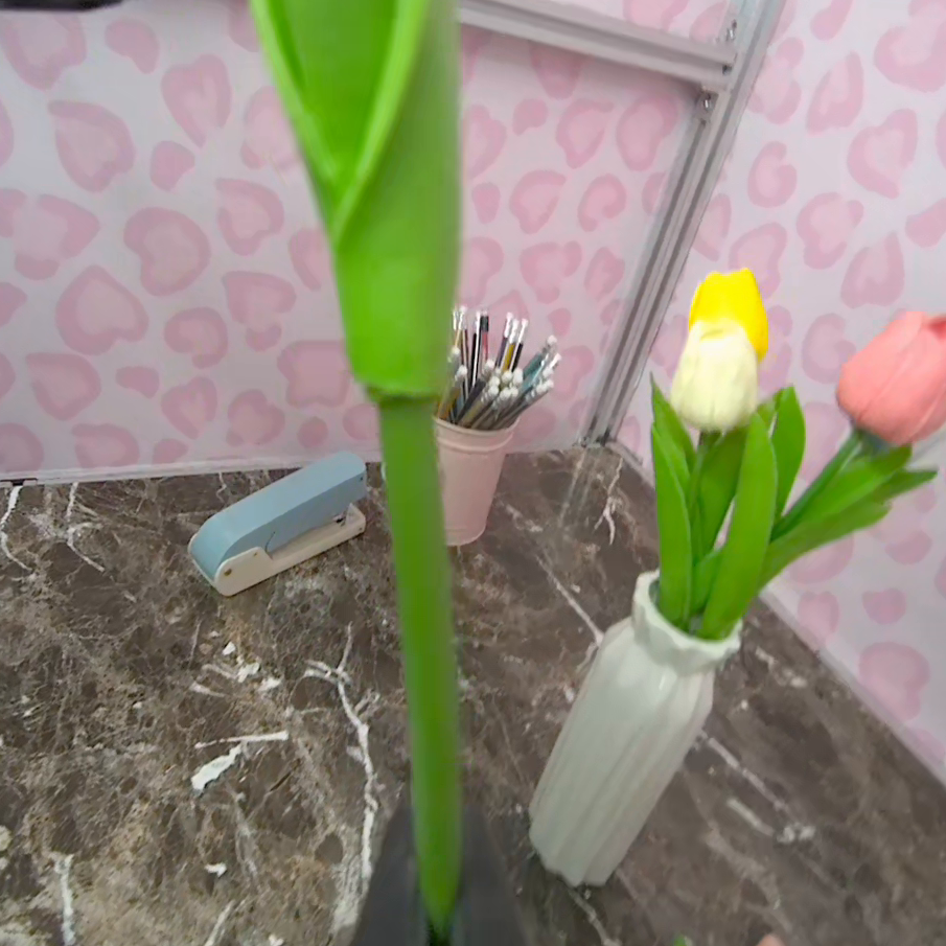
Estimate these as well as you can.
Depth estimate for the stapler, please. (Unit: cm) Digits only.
54.6

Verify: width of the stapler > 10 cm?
no

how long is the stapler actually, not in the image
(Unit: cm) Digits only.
14.5

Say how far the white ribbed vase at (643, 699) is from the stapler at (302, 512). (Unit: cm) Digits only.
29.9

